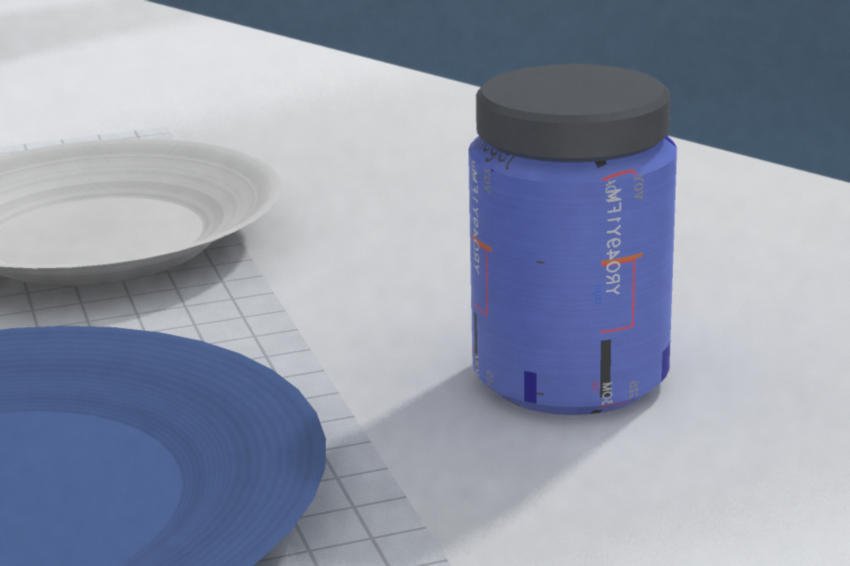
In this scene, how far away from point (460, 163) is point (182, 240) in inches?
6.14

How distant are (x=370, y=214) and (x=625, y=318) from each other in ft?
0.710

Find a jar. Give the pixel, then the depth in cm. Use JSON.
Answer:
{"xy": [572, 236], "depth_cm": 49.8}

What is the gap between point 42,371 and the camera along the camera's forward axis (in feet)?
1.787

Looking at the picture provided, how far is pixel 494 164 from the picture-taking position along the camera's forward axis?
504mm

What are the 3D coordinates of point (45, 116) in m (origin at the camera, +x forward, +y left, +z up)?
(0.856, 0.200, 0.088)

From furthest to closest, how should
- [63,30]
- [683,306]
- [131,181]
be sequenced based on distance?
[63,30]
[131,181]
[683,306]

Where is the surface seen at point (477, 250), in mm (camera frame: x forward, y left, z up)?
(523, -17, 10)

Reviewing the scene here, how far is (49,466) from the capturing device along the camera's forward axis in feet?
1.632

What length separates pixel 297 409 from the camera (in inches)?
19.85

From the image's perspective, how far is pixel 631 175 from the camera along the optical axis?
0.495 meters

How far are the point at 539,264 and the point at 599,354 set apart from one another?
36 millimetres

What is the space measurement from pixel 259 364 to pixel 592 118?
0.452ft

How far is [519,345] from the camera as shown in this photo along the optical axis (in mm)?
519

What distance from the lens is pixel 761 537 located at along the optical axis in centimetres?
45.7

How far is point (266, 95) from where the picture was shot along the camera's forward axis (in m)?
0.881

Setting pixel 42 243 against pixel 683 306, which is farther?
pixel 42 243

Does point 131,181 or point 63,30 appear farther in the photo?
point 63,30
